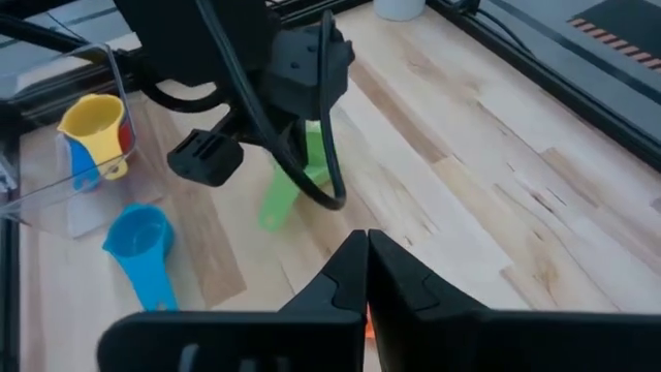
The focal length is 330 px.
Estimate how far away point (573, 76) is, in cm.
52.8
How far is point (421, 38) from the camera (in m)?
0.574
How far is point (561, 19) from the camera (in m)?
1.969
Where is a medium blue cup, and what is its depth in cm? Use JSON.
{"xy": [140, 233], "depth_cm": 39.5}
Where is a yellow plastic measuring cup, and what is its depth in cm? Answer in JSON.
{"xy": [93, 119], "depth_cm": 45.3}
